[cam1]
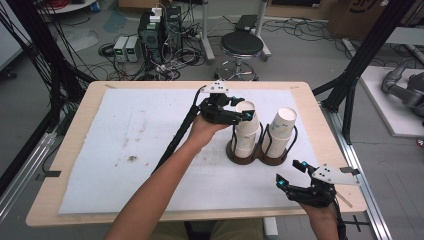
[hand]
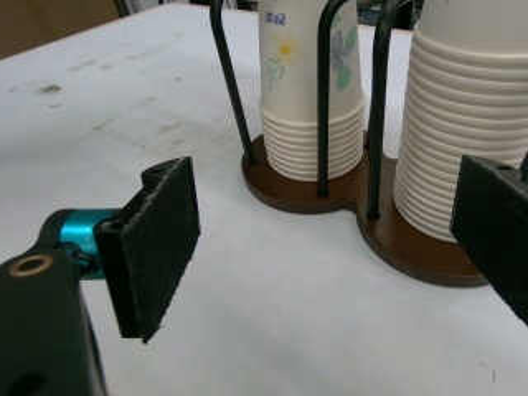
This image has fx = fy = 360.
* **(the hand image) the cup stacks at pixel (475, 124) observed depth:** 15 centimeters
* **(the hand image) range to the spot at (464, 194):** 10 centimeters
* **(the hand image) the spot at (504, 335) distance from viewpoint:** 16 centimeters
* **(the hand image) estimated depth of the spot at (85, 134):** 36 centimeters
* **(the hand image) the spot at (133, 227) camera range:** 7 centimeters
